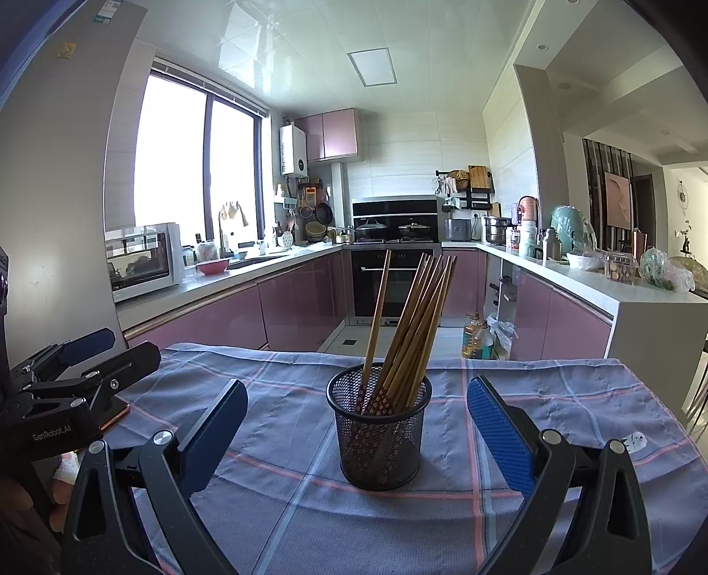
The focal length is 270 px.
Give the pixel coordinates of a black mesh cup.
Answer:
[379, 425]

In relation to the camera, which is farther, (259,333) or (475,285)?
(475,285)

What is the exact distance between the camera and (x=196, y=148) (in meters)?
1.42

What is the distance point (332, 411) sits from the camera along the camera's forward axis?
327 mm

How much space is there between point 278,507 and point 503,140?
2.68m

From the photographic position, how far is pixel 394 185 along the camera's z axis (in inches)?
106.79

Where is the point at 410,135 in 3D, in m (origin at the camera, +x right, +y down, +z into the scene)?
(0.603, -1.865, 2.498)

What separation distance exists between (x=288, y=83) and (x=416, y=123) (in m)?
1.46

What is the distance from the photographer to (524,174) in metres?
1.53

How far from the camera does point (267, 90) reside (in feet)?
5.62

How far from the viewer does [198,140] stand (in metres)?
1.41

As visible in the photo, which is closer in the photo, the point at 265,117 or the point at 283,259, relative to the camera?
the point at 283,259

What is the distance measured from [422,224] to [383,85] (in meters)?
1.43

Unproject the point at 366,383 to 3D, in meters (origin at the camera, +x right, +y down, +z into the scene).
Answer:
(0.010, 0.072, 0.248)

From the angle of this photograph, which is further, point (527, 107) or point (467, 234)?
point (467, 234)

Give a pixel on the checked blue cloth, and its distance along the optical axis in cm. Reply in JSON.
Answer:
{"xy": [553, 398], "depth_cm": 27.9}

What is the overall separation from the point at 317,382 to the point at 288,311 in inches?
46.25

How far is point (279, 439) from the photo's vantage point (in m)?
0.28

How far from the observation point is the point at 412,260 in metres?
2.36
